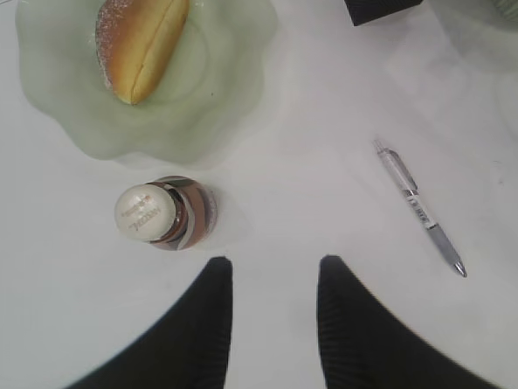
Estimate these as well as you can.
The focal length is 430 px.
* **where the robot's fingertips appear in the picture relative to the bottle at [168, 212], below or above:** Below
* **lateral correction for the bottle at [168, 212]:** Left
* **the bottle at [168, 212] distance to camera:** 24cm
